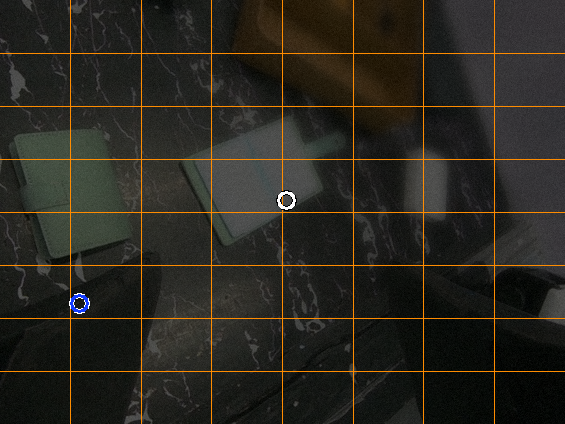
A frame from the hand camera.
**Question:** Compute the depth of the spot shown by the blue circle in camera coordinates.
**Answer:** 9.1 centimeters

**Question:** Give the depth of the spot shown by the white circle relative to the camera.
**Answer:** 45.9 centimeters

